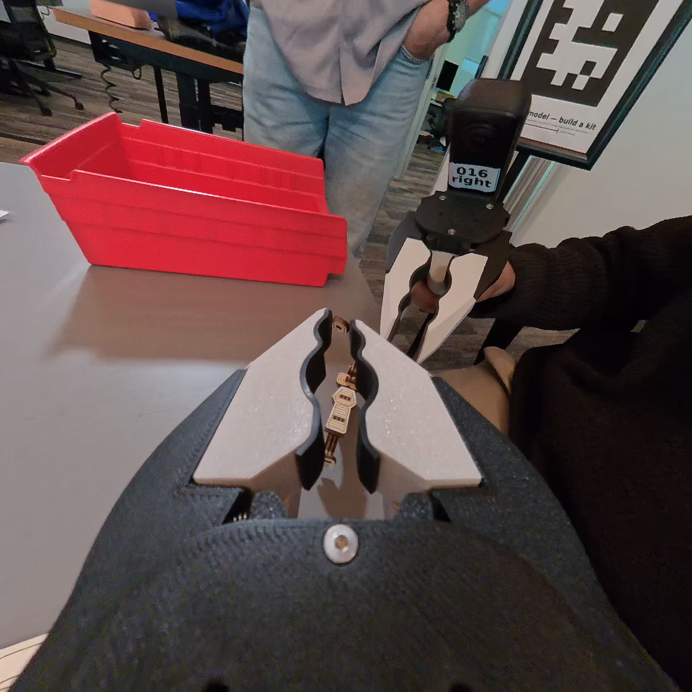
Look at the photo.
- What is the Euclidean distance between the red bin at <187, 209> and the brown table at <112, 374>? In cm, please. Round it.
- 17 centimetres
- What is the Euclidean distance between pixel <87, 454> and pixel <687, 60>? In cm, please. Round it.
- 322 centimetres
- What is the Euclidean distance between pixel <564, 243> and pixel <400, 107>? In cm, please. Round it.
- 55 centimetres
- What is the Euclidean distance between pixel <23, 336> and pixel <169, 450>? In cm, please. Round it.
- 29 centimetres
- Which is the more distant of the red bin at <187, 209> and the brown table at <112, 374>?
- the red bin
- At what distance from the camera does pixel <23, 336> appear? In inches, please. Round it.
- 10 inches
